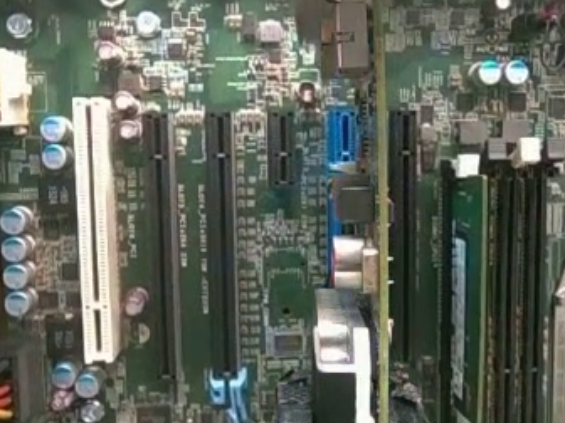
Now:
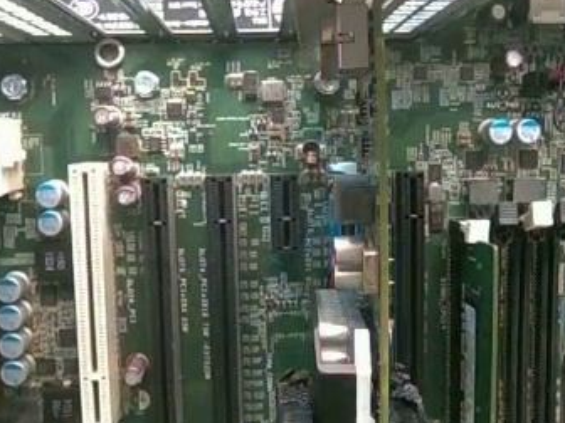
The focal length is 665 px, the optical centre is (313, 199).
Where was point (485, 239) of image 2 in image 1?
[474, 173]
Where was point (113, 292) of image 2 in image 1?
[114, 227]
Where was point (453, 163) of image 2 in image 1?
[444, 105]
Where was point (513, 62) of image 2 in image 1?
[502, 5]
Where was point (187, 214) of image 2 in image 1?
[187, 151]
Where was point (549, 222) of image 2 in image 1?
[536, 158]
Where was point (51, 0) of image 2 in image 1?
out of view
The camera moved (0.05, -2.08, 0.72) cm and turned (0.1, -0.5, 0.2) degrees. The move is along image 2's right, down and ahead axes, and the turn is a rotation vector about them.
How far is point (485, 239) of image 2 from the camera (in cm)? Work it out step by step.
In image 1: (474, 173)
Lens distortion: small
With the camera's turn undone = (474, 173) rotated by (-0.1, 0.5, -0.2) degrees = (480, 174)
Parallax in y = 174 − 239 = -65 px
Pixels from centre = 174 − 199 = -25 px
Depth = (focal length × move down − pixels from centre × move ahead) / parallax = (665 × (-2.08) − (-25) × 0.72) / (-65) = (-1383.2 − (-18)) / (-65) = -1365.2 / (-65) = 21.0 cm
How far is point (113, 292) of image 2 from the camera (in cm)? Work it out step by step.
In image 1: (114, 227)
Lens distortion: small
With the camera's turn undone = (114, 227) rotated by (-0.1, 0.5, -0.2) degrees = (120, 229)
Parallax in y = 229 − 292 = -63 px
Pixels from centre = 229 − 199 = 30 px
Depth = (focal length × move down − pixels from centre × move ahead) / parallax = (665 × (-2.08) − 30 × 0.72) / (-63) = (-1383.2 − 21.6) / (-63) = -1404.8 / (-63) = 22.3 cm
